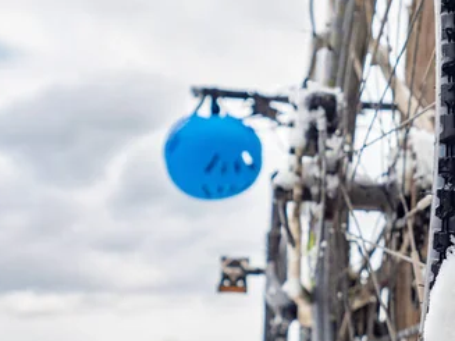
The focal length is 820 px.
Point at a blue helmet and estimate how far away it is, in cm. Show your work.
Pixel: (213, 156)
Edges: (164, 151), (260, 162)
Span in pixels = sqrt((260 - 164)**2 + (162 - 151)**2) = 97 px
Physical span ~ 19.3 cm
Distance from the camera = focal length * physical span / span in pixels = 820 * 19.3 / 97 = 163.2 cm
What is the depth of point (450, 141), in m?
0.916
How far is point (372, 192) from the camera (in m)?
1.412
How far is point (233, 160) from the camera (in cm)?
164.9
